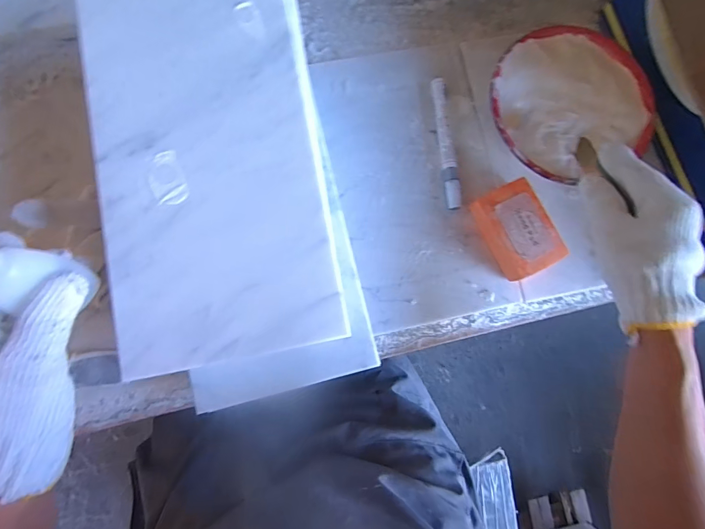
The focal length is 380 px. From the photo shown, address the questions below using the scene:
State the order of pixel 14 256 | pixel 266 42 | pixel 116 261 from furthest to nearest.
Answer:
pixel 266 42 → pixel 116 261 → pixel 14 256

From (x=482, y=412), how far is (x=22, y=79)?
1260mm

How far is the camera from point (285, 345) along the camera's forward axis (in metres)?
0.26

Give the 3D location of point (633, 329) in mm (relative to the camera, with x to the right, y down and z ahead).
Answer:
(213, 49, 288)

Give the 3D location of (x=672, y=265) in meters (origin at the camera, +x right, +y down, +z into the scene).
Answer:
(0.228, 0.001, 0.271)

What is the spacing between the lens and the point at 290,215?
10.56 inches

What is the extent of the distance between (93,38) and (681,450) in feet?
1.66

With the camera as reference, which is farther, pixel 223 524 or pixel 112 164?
pixel 223 524

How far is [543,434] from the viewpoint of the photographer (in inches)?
43.26

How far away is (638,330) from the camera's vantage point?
11.21 inches

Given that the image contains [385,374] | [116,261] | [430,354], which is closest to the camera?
[116,261]

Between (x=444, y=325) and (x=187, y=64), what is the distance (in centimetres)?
32.7

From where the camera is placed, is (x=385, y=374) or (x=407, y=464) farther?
(x=385, y=374)

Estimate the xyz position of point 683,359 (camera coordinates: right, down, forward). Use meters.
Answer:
(0.233, 0.067, 0.267)

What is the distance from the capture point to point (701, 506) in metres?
0.26

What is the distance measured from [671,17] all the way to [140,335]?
55.7 cm

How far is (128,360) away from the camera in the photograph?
252mm

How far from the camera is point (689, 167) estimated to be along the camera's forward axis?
1.310 ft

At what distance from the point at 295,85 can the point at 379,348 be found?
260mm

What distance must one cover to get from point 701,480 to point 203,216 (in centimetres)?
39.2

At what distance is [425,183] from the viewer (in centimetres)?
41.1

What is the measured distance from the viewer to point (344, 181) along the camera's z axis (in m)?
0.40

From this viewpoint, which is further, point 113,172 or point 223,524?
point 223,524
